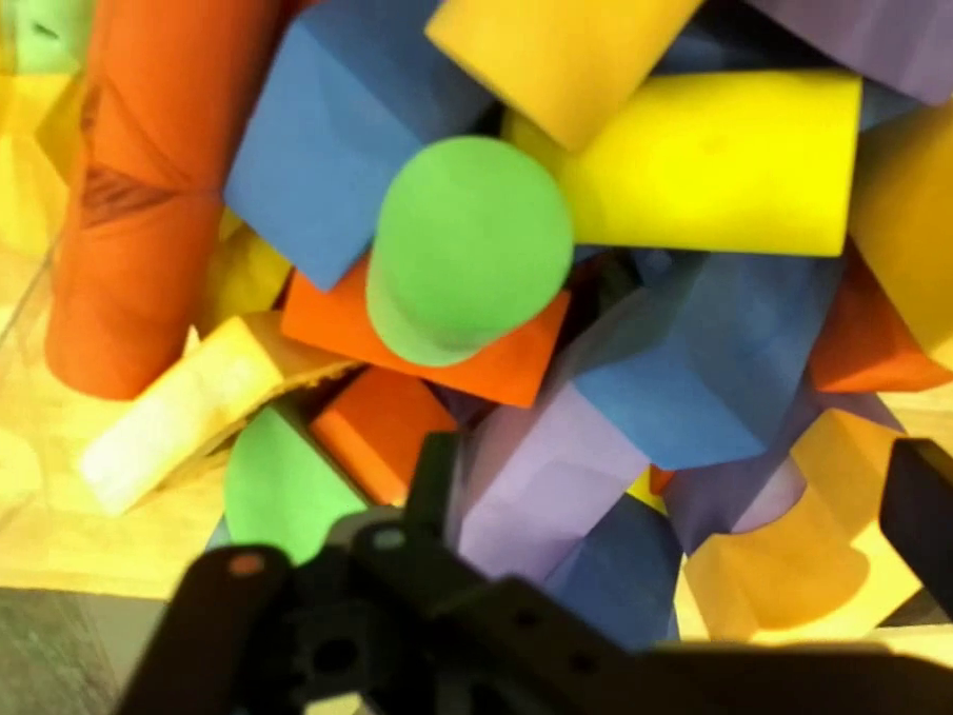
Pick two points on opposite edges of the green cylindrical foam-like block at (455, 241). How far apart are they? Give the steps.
Physical size: about 3.7 cm
Edges: (406, 161), (511, 332)
Size in pixels = sqrt((511 - 406)^2 + (332 - 161)^2) = 201 px
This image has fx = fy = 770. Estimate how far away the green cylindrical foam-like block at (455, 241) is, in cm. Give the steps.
Depth = focal length * physical size / size in pixels = 770 * 3.7 / 201 = 14.2 cm
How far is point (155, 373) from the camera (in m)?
0.217
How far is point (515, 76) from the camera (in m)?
0.147
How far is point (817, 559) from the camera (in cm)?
22.1
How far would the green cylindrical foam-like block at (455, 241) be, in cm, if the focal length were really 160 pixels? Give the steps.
Depth = focal length * physical size / size in pixels = 160 * 3.7 / 201 = 2.9 cm
